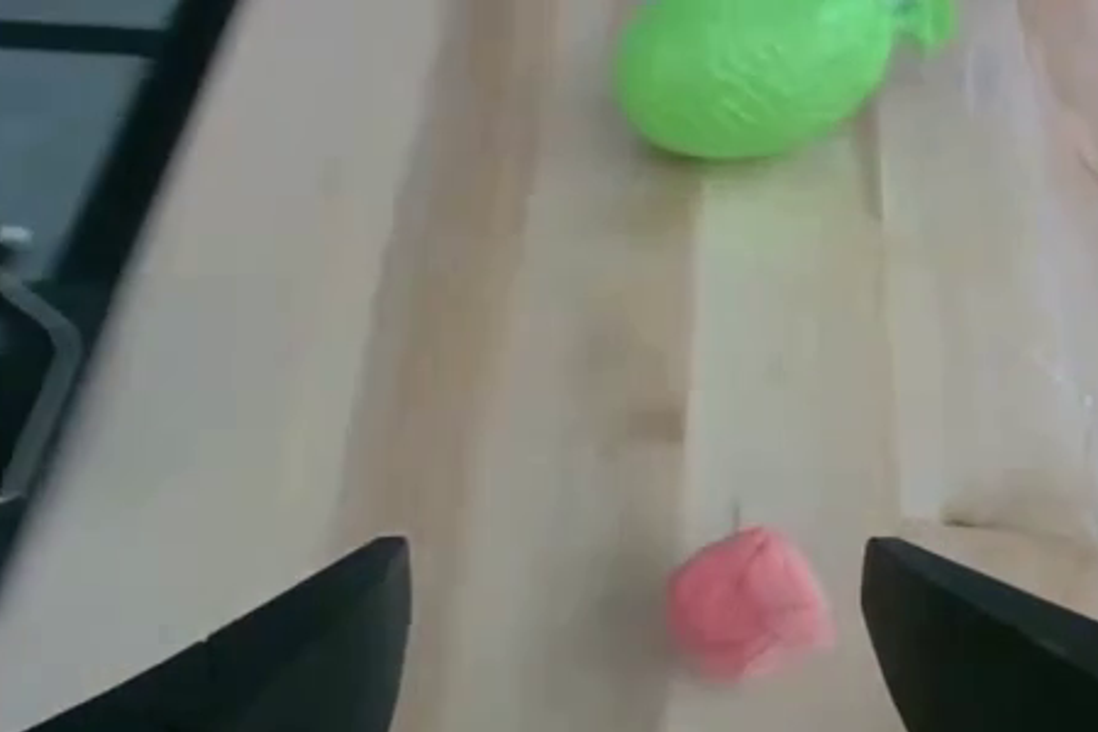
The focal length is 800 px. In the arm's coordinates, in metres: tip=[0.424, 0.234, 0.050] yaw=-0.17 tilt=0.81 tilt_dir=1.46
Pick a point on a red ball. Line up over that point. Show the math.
Red ball: at (747, 599)
Where the gripper would land: (652, 648)
Gap right in the image ≈ 0.018 m
Gap up in the image ≈ 0.004 m
Image right, in the arm's axes = (cos(yaw), sin(yaw)) = (cos(-0.17), sin(-0.17)) = (0.986, -0.169)
Image up, in the arm's axes = (-sin(yaw), cos(yaw)) = (0.169, 0.986)
Move = gap right × image right + gap up × image up = 0.018 × (0.986, -0.169) + 0.004 × (0.169, 0.986) = (0.018, 0.001) m
New position = tip + move = (0.424, 0.234) + (0.018, 0.001) = (0.442, 0.235) m
Length of the move = √(0.018² + 0.001²) = 0.018 m
Lined up before the move (within 0.02 m)? 0.018 < 0.02, so yes
